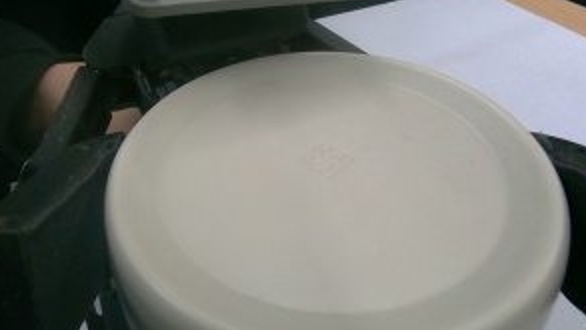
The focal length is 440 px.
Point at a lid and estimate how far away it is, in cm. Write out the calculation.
Position in the image: (337, 219)
Endpoints: (107, 210), (565, 210)
Size in pixels = 565 − 107 = 458 px
Physical size ≈ 7.2 cm
Distance from the camera = focal length × physical size ÷ size in pixels = 440 × 7.2 ÷ 458 = 6.9 cm
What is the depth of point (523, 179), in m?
0.073
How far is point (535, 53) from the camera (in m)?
0.425
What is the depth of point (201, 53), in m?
0.117
